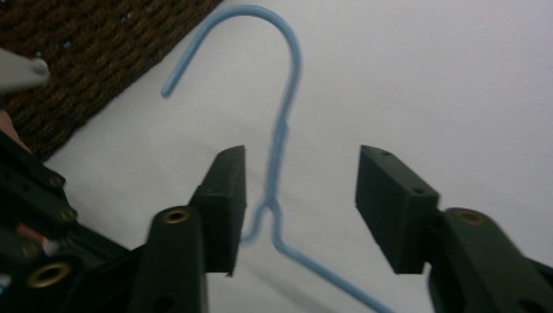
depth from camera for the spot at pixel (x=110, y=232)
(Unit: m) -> I'd estimate 0.223 m.
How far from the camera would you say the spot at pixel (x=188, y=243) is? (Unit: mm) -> Roughly 62 mm from the viewpoint.
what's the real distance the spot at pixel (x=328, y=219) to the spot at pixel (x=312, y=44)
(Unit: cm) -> It's about 17.4 cm.
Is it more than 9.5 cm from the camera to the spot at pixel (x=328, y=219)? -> yes
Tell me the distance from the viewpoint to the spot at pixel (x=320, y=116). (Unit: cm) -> Roughly 23.8 cm from the viewpoint.
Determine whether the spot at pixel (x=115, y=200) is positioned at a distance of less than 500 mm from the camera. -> yes
